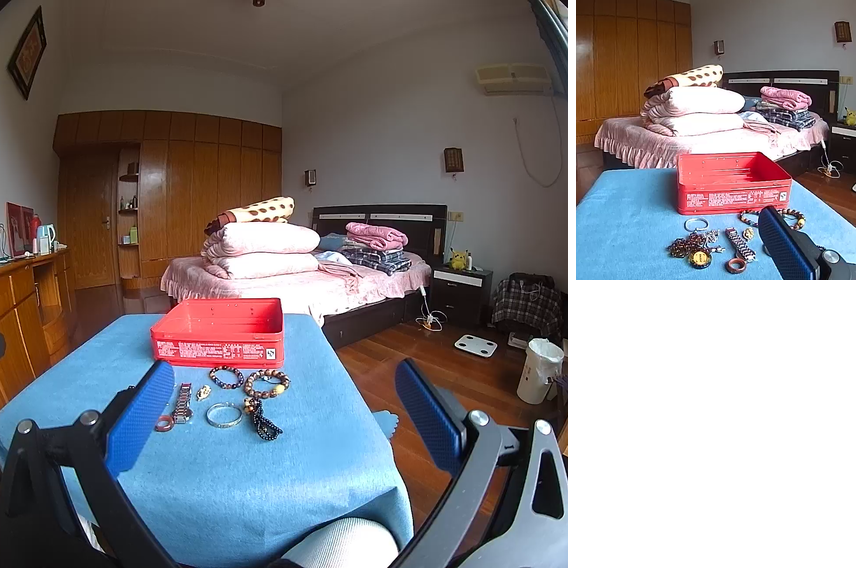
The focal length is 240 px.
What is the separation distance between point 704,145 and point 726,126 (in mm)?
415

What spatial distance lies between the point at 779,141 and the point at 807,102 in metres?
0.579

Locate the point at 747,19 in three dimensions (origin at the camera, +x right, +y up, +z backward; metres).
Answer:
(0.549, 1.786, -3.198)

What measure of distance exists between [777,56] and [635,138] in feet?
7.335

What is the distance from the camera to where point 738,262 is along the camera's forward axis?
315 mm

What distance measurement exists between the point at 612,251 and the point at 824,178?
6.795 ft

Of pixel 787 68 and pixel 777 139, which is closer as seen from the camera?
pixel 777 139

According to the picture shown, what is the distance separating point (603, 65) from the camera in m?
3.158

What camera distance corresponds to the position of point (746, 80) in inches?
132.50

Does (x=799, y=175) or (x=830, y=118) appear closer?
(x=799, y=175)

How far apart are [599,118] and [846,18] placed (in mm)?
3700

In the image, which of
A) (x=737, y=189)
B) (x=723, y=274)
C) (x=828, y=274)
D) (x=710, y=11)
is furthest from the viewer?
(x=710, y=11)

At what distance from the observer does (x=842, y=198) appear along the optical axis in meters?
1.604

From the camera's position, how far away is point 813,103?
8.656 feet

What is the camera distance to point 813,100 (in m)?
2.636

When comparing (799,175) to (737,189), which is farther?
(799,175)

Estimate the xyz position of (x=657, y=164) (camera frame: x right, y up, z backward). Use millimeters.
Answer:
(-356, -153, -1402)

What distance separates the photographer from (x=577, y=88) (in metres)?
2.955

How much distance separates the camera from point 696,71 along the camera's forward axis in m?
1.571

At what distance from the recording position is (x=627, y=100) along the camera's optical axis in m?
3.528

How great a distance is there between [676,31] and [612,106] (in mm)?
1831

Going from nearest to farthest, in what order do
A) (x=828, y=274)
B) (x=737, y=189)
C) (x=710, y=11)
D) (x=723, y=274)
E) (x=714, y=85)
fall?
1. (x=828, y=274)
2. (x=723, y=274)
3. (x=737, y=189)
4. (x=714, y=85)
5. (x=710, y=11)

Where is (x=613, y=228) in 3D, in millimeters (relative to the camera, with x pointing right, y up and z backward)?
(-181, -166, -379)
